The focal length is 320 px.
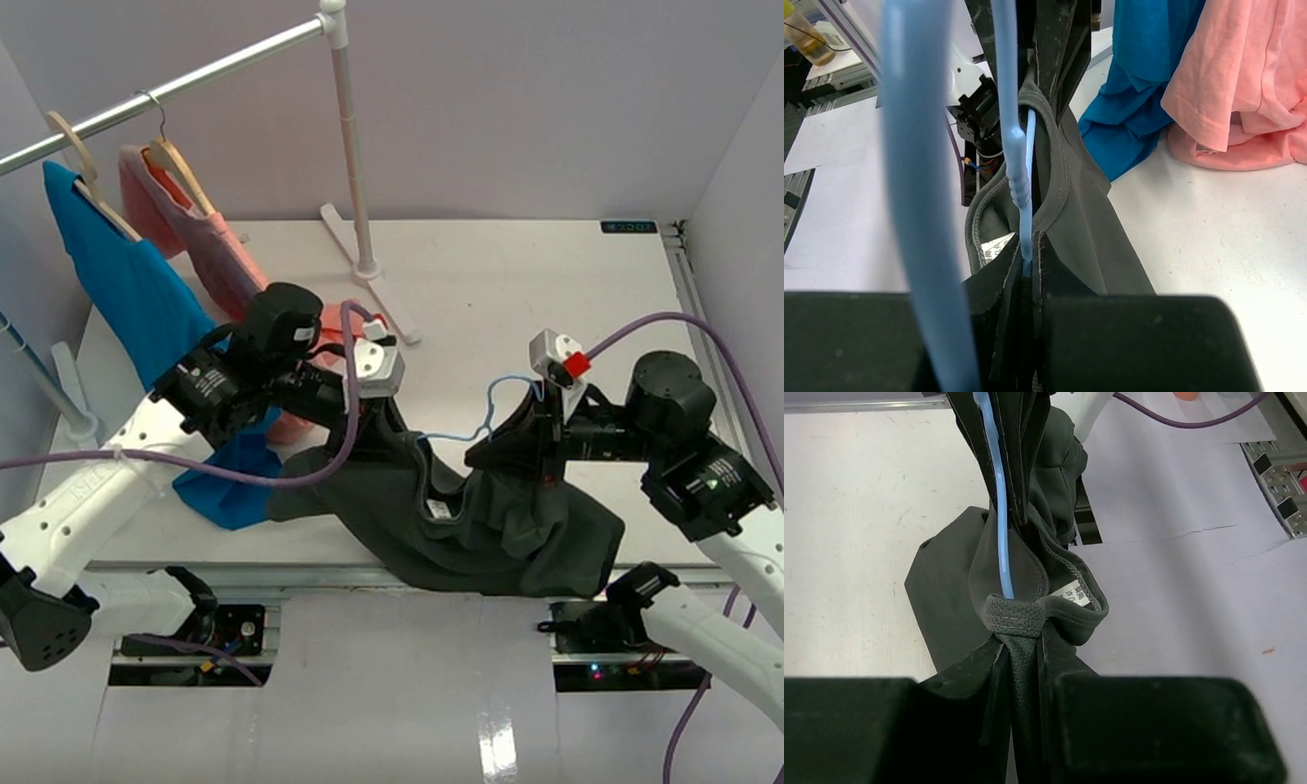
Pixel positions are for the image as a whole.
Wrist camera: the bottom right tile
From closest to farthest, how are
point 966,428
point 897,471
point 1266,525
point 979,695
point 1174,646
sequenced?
1. point 979,695
2. point 966,428
3. point 1174,646
4. point 897,471
5. point 1266,525

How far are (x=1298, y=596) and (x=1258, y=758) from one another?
2.229 feet

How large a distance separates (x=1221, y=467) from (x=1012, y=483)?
0.65 metres

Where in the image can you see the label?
(1076,597)

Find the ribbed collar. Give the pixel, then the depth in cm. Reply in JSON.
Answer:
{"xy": [1016, 617], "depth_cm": 12.3}

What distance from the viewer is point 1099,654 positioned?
1.498ft

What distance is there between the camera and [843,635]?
417 mm

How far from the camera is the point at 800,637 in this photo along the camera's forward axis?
16.04 inches

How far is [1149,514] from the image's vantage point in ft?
1.88

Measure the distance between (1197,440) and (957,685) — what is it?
2.487 ft

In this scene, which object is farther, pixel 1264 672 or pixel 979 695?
pixel 1264 672

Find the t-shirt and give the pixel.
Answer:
[947,573]

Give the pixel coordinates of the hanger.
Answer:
(998, 498)

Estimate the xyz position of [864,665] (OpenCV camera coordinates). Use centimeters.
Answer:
(-22.4, 9.6, 40.7)

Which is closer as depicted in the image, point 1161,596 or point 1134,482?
point 1161,596

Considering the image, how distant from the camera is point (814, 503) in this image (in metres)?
0.48

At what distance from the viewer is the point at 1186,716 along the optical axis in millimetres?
33

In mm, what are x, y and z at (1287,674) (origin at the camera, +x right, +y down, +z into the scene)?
(388, 130, 495)

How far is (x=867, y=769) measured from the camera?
32mm

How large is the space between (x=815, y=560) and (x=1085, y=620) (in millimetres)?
446

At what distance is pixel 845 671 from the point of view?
401 millimetres
